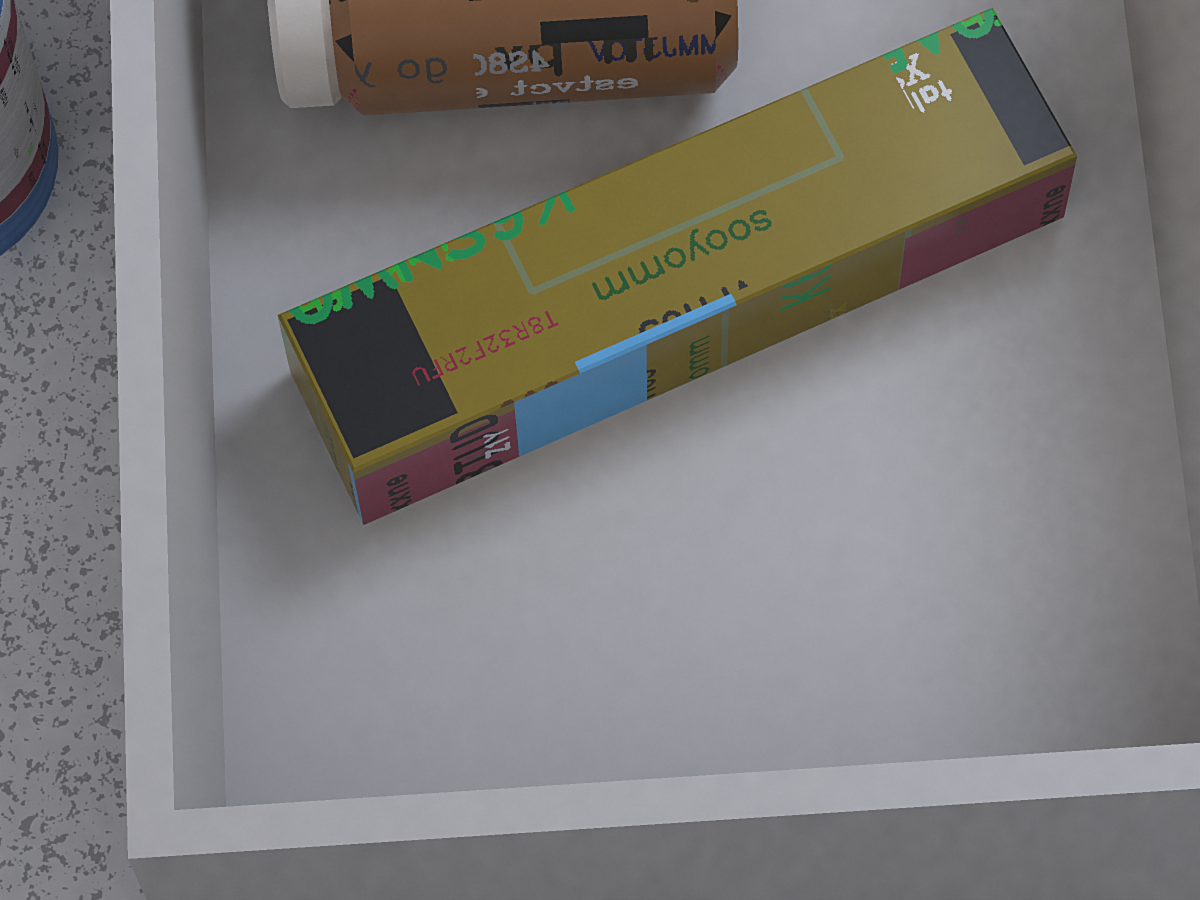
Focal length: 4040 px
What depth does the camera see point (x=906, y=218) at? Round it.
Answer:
About 99 centimeters.
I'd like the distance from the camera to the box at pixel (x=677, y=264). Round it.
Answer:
About 98 centimeters.
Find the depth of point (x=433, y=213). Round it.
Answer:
About 103 centimeters.
